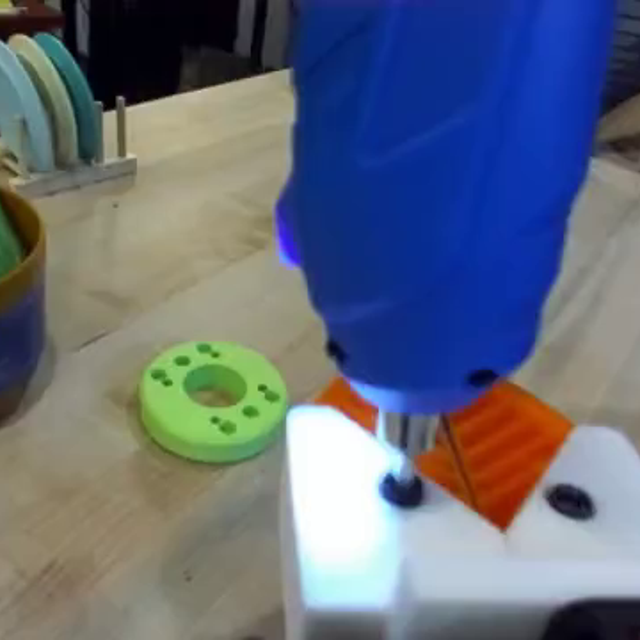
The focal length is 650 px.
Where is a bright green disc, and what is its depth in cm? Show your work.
Location: (212, 388)
Edges: (141, 401), (287, 401)
Apparent size = 287 - 141 = 146 px
Real size ≈ 8.5 cm
Depth = focal length · real size / apparent size = 650 · 8.5 / 146 = 37.8 cm
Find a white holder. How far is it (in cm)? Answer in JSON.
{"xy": [38, 185], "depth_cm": 57.5}
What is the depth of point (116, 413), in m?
0.382
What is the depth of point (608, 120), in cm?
147.7
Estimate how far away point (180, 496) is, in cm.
34.1
